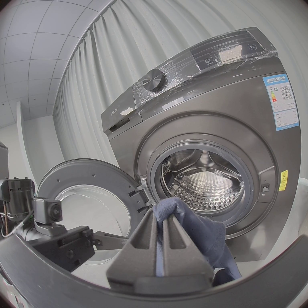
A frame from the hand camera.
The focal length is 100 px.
**Is it the case that the spot at x=140, y=120 is closer to the camera than the spot at x=231, y=170?**
Yes

**I'd like the distance from the camera to the spot at x=221, y=134.**
Around 20.4 cm

**What distance is the spot at x=83, y=117 from the camera at?**
Around 148.7 cm

